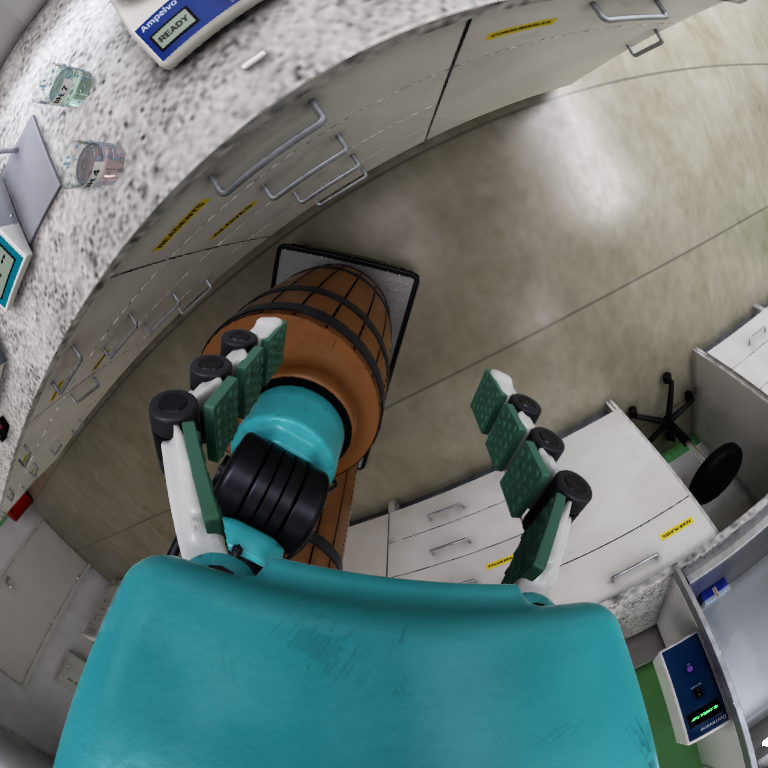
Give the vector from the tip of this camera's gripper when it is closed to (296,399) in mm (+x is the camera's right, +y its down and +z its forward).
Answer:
(-128, 27, 338)

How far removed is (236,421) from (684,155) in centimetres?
183.6

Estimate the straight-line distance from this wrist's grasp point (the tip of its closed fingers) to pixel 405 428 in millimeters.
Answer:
1362

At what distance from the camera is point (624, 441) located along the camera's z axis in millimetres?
1139

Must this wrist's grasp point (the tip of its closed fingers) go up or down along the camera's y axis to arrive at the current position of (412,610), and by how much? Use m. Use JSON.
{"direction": "down", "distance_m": 0.036}

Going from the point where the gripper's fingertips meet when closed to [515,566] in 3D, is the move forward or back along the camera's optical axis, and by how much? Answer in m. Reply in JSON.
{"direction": "back", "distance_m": 0.072}

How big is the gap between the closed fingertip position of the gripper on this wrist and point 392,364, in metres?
1.034

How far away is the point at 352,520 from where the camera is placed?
5.899 ft

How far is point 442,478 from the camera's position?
1625 mm

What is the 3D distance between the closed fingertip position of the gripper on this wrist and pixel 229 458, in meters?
0.314

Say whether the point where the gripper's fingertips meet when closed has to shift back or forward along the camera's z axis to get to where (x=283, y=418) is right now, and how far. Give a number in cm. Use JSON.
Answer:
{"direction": "forward", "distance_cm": 29.2}

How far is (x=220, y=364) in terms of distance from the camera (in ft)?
0.332

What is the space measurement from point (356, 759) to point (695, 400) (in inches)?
86.25

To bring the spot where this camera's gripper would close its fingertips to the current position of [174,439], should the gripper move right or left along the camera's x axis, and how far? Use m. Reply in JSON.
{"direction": "left", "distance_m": 0.053}

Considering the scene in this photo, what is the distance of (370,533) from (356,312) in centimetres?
125.5

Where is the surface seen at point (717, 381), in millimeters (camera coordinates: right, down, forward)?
(1607, -12, 1085)

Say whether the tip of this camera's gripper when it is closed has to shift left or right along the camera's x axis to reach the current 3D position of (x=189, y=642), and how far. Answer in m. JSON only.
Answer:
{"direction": "left", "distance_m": 0.022}

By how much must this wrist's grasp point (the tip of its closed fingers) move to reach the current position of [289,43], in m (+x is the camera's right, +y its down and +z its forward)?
(-0.095, -0.337, 0.061)

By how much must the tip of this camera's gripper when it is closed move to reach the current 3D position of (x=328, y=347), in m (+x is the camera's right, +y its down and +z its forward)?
(-0.088, -0.054, 0.388)

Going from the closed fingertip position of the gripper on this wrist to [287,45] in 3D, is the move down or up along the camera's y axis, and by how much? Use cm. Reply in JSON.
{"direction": "up", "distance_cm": 33.5}
